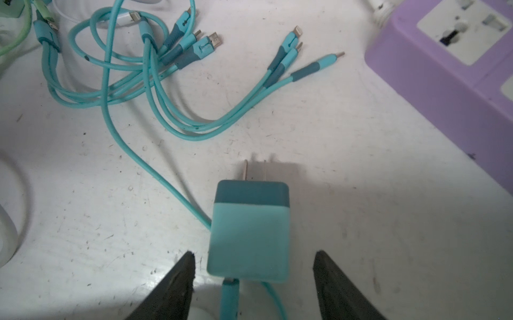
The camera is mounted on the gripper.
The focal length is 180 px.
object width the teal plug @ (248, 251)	3.9 centimeters
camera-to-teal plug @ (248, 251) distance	8.7 centimeters
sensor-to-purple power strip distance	9.6 centimeters
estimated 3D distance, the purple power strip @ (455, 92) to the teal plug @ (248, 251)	13.4 centimeters
